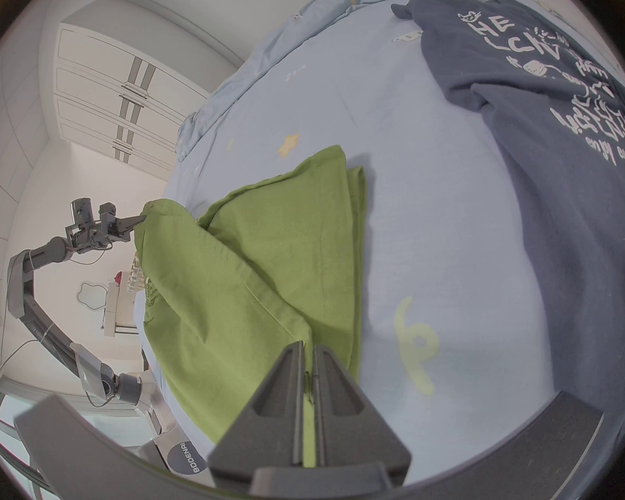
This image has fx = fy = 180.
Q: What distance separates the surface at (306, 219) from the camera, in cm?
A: 12.6
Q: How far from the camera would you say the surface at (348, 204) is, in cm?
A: 11.5
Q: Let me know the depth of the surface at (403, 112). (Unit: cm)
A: 12.2
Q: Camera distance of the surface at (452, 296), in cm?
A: 7.8
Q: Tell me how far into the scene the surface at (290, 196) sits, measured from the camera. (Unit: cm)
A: 14.3
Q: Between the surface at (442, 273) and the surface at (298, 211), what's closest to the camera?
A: surface at (442, 273)
